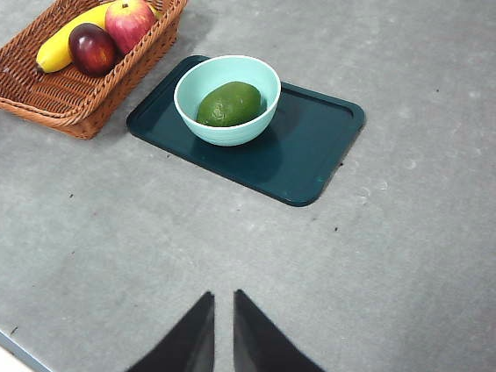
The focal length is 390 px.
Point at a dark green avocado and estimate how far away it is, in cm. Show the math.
Pixel: (231, 103)
Edge pixels: (200, 104), (261, 104)
Span in pixels = 261 - 200 = 61 px
Physical span ≈ 7.0 cm
Distance from the camera = focal length · physical span / span in pixels = 390 · 7.0 / 61 = 44.8 cm
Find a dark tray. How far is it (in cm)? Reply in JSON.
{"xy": [311, 145], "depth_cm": 46.1}
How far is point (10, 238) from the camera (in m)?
0.437
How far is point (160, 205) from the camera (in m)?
0.441
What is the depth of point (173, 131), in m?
0.498
